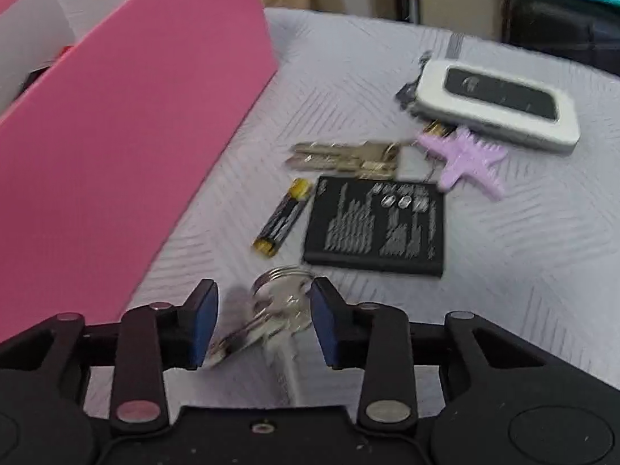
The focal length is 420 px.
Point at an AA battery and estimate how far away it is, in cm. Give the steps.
Location: (282, 215)
Edge pixels: (260, 254), (308, 180)
Size in pixels = √((308 − 260)² + (254 − 180)²) = 88 px
True size ≈ 4.6 cm
Depth = focal length × true size / size in pixels = 420 × 4.6 / 88 = 22.0 cm
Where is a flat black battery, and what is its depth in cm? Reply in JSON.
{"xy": [376, 229], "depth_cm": 18.9}
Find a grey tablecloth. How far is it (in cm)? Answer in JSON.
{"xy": [552, 255], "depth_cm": 16.2}
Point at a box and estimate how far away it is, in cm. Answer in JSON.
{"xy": [70, 164], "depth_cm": 15.0}
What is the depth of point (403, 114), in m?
0.241
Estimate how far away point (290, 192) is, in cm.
21.2
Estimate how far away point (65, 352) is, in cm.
7.3
